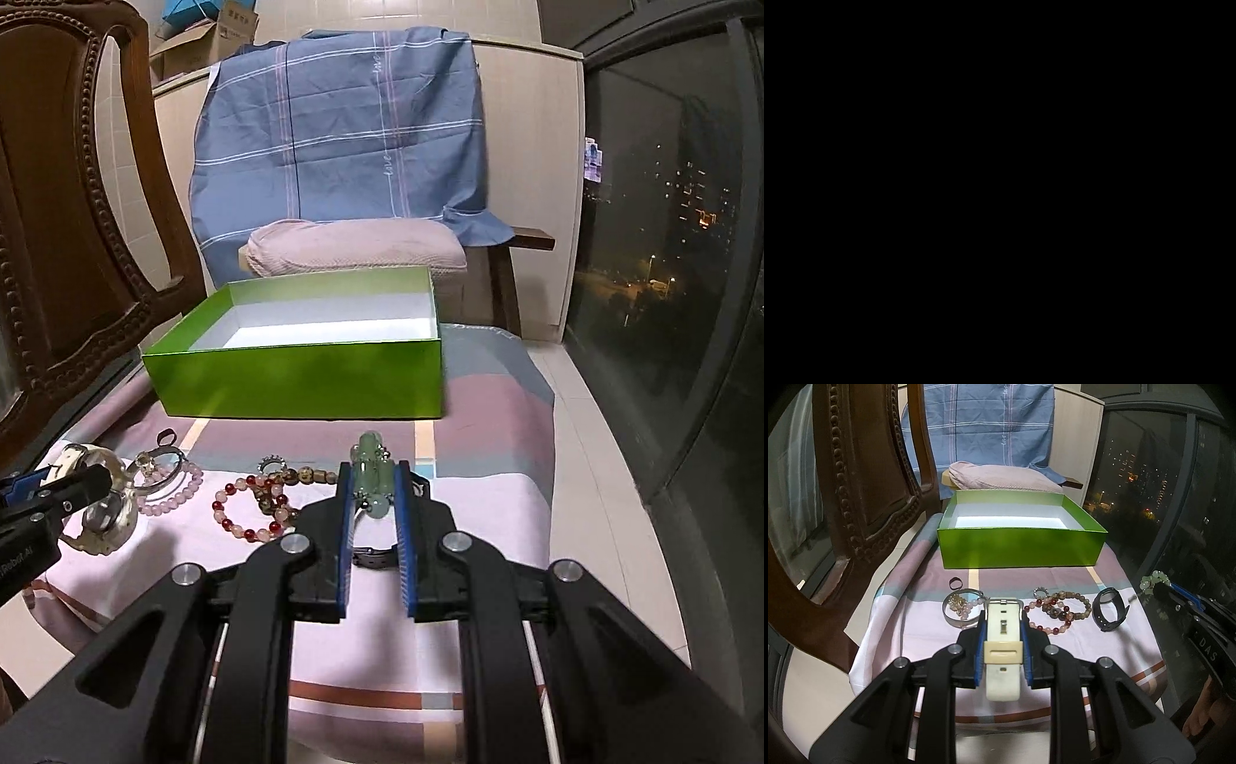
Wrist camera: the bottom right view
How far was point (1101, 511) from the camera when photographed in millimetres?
1039

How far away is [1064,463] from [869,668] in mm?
1318

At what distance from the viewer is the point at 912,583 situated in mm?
246

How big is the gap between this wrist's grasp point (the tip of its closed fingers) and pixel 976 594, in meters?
0.12

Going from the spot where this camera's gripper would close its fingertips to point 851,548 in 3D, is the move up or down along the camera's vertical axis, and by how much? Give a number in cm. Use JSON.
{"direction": "up", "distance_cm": 5.6}

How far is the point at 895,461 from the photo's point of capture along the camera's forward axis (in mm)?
203

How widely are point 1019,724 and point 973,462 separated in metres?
1.11

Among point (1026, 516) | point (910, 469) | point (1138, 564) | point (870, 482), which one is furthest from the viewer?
point (1138, 564)

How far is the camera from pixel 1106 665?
62 mm

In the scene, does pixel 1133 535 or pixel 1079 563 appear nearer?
pixel 1079 563

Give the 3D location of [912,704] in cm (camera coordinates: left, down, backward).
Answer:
(3.8, 5.8, -5.4)

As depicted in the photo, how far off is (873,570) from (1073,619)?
0.25m

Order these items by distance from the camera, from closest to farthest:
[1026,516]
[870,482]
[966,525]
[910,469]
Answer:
1. [870,482]
2. [910,469]
3. [966,525]
4. [1026,516]

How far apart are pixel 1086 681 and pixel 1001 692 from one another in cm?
4.9

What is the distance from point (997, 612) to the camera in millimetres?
109

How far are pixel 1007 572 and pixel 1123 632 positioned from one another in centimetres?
20.2

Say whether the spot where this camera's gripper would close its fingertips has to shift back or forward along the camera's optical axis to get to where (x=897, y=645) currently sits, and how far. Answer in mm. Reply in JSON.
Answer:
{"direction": "forward", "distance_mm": 32}

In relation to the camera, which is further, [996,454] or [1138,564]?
[996,454]

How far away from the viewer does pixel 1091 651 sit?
0.18 m

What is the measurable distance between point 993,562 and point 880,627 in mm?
188

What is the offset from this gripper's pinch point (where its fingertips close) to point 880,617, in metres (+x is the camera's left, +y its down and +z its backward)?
(0.128, 0.015, -0.024)

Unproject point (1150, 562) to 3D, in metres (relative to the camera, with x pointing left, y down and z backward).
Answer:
(-0.679, -0.035, -0.608)

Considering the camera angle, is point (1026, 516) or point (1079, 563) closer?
point (1079, 563)

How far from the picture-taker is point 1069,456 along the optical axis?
3.166 ft

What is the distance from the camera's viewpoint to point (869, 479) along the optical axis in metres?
0.15

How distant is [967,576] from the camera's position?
0.884 ft

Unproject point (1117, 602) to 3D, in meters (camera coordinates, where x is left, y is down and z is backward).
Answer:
(-0.173, 0.049, -0.226)
